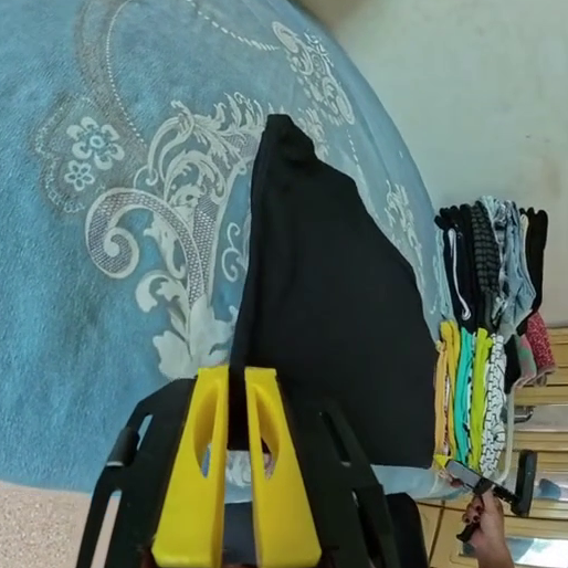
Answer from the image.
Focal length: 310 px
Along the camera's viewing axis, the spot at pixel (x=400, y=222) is 91.7 cm out.
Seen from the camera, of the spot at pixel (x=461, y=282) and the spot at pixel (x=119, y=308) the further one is the spot at pixel (x=461, y=282).
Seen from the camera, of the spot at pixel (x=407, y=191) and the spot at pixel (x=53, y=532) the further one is the spot at pixel (x=407, y=191).
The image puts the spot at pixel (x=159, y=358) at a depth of 21.9 cm.
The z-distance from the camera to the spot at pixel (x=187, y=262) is 26.8 cm.
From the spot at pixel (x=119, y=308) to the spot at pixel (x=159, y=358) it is 4.9 cm.
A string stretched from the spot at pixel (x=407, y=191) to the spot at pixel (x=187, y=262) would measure 101.2 cm.
